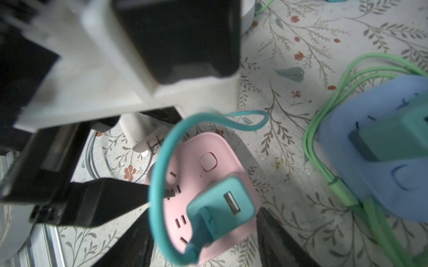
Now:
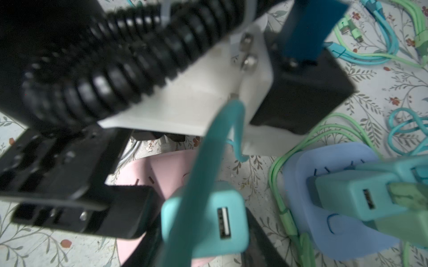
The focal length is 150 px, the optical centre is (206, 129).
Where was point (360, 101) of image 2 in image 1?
[393, 33]
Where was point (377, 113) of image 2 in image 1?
[422, 38]
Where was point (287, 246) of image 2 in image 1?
[351, 221]
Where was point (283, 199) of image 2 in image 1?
[329, 168]
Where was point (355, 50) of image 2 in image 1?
out of view
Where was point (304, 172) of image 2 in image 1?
[342, 129]
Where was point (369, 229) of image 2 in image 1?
out of view
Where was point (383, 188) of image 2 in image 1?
out of view
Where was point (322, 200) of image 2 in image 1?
[375, 151]
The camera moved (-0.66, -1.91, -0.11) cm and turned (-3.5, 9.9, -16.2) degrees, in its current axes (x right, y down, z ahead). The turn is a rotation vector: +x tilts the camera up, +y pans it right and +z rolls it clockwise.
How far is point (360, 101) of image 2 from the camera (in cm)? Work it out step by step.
In image 1: (393, 33)
Lens distortion: small, but non-square pixels can throw off triangulation
Depth: about 20.7 cm
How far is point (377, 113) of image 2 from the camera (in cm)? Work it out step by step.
In image 1: (422, 38)
Lens distortion: small, but non-square pixels can throw off triangulation
Depth: about 20.4 cm
